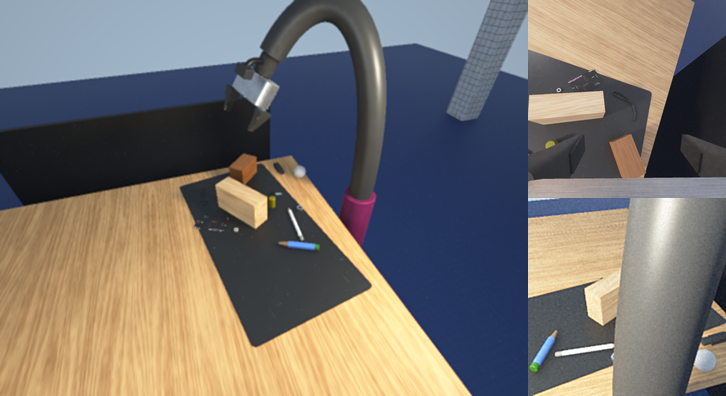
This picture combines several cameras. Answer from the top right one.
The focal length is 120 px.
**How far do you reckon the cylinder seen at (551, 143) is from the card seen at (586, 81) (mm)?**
~180 millimetres

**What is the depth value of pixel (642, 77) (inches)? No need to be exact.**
Somewhere near 16 inches.

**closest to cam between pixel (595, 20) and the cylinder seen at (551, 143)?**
The cylinder seen at (551, 143), by the look of it.

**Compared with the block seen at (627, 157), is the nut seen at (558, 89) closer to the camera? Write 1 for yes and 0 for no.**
0

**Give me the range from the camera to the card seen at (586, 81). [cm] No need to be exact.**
36 centimetres from the camera.

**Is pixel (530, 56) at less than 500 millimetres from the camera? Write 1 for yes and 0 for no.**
1

